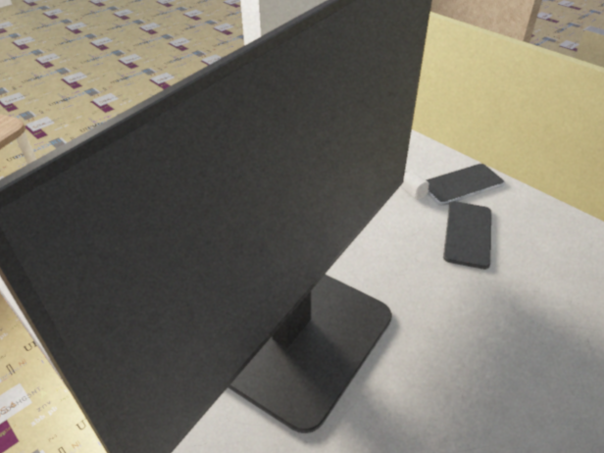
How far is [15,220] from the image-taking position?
254 mm

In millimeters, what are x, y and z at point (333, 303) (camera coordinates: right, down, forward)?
(45, 107, 716)

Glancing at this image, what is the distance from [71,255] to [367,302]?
0.487m

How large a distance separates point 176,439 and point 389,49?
1.469ft

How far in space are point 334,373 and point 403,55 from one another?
389 millimetres

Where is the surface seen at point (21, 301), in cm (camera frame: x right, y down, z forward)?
(-14.9, 4.0, 27.6)

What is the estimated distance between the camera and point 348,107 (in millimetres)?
520

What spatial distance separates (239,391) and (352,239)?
0.239 meters

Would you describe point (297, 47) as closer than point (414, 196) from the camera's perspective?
Yes

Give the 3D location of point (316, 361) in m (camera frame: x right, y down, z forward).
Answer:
(0.019, 0.170, 0.648)

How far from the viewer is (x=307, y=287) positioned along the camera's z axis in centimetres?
61.3

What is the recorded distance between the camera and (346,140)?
547 millimetres

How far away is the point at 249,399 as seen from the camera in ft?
2.012

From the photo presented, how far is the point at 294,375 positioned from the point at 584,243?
0.518m

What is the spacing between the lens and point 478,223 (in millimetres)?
838

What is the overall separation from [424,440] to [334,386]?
117mm

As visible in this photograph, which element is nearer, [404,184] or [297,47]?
[297,47]

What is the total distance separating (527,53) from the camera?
1038 millimetres

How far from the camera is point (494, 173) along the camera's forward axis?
93.8cm

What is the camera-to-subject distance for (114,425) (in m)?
0.390
